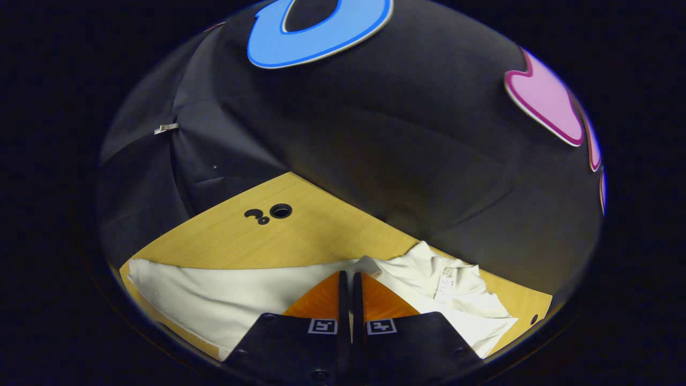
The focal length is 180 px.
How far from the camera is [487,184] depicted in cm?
18.1

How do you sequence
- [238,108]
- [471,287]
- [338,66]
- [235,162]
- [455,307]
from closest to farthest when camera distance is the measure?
[338,66]
[455,307]
[471,287]
[238,108]
[235,162]

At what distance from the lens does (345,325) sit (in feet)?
0.215

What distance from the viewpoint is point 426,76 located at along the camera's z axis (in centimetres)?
13.4

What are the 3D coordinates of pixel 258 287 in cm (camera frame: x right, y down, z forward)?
(-14.5, 17.1, 22.7)

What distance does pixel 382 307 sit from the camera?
0.081 m

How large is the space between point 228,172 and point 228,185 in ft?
0.199

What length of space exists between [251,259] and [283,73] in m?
0.405

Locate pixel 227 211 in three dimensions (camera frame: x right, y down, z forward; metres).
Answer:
(-0.308, 0.042, 0.379)

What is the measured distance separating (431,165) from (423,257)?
21.7cm

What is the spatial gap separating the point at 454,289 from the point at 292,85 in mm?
534

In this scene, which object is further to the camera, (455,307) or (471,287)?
(471,287)

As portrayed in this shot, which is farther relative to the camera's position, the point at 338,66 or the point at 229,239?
the point at 229,239

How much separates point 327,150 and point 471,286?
451 millimetres

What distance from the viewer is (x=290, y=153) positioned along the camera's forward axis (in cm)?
43.8

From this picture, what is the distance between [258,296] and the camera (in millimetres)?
212

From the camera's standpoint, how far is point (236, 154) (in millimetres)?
503

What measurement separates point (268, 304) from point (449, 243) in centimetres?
37.0

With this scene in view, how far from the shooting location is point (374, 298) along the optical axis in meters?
0.093

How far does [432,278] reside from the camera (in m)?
0.269

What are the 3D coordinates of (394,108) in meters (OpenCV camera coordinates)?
(0.067, -0.135, 0.194)

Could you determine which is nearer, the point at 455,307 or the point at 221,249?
the point at 455,307

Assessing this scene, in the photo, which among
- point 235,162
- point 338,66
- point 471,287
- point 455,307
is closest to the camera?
point 338,66
